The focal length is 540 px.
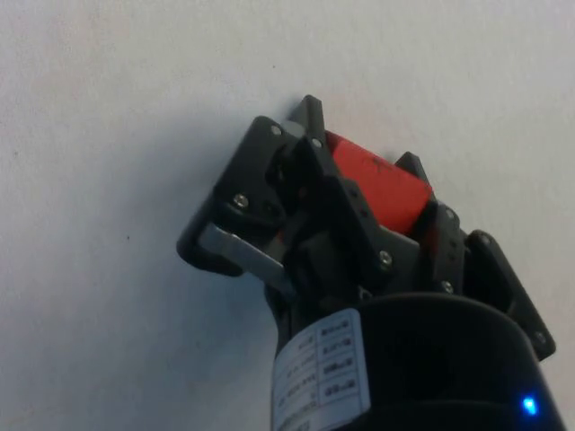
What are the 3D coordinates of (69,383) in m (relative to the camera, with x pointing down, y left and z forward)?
(0.072, 0.100, 0.251)

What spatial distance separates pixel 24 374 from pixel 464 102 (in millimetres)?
241

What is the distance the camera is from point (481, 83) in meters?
0.27

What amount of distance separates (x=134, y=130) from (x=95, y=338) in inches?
3.78

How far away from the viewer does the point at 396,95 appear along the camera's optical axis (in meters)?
0.26

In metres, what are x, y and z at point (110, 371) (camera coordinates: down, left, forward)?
(0.068, 0.083, 0.255)

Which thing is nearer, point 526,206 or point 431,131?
point 431,131

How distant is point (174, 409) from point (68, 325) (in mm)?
69

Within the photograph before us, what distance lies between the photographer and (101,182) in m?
0.23

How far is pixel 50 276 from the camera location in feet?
0.77

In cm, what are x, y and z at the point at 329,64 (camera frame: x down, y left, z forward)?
(-7.2, -1.8, 24.4)

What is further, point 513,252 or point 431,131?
point 513,252

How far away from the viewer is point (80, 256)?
0.23m

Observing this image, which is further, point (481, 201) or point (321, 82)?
point (481, 201)

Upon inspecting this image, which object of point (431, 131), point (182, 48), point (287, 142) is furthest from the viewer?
point (431, 131)

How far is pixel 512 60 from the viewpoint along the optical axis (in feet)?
0.90

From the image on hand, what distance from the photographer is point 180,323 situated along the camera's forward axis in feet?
0.85

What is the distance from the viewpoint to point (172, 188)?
0.783ft

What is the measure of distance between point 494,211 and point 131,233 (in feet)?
0.63

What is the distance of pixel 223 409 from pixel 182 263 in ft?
0.28

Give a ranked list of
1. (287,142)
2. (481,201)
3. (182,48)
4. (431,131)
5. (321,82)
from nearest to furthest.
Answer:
(287,142) < (182,48) < (321,82) < (431,131) < (481,201)

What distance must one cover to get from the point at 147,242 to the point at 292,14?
11.7 cm

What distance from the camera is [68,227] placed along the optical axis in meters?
0.23
